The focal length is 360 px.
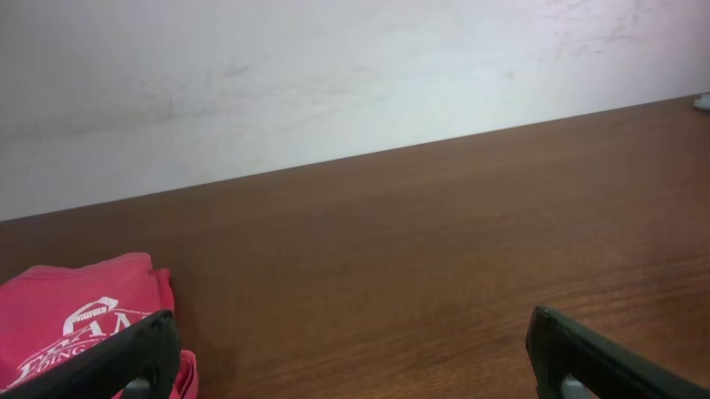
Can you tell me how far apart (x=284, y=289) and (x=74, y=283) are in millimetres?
187

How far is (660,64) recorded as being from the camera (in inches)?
26.48

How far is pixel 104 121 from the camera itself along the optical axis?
20.79 inches

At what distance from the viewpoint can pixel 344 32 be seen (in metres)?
0.538

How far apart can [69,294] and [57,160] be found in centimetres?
33.9

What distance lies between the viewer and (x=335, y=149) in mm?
625

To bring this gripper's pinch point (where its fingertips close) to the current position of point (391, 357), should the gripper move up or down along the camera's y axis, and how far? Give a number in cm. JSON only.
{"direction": "down", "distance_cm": 8.9}

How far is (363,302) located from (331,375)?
7.8 cm

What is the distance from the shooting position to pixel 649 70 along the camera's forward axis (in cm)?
67.3

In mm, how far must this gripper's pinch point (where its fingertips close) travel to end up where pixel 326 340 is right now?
223

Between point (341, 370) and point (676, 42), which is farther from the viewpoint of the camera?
point (676, 42)

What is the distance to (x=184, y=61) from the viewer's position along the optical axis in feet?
1.683

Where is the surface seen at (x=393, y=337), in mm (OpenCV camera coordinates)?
(30, 113, 297)

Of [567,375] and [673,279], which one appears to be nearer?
[567,375]

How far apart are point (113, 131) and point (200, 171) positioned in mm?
133

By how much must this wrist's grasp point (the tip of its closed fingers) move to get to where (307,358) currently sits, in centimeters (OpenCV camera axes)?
(-3.8, 9.3, 19.2)

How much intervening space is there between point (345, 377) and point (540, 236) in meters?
0.258

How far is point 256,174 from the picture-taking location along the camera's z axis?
617 mm

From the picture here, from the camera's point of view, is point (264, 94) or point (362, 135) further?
point (362, 135)

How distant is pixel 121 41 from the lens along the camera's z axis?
19.13 inches

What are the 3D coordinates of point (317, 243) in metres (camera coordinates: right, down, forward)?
(-0.045, 0.050, 0.423)

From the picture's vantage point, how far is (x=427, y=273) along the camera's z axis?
0.360 metres

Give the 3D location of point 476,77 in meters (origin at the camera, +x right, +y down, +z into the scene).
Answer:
(0.204, -0.211, 0.613)

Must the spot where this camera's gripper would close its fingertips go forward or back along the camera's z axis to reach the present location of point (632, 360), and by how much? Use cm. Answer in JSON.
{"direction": "back", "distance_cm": 3.1}

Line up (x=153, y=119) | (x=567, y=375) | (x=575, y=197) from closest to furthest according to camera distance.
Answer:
(x=567, y=375) < (x=575, y=197) < (x=153, y=119)

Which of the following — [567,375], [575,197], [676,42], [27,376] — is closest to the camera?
[567,375]

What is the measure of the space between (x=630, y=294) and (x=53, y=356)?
1.485ft
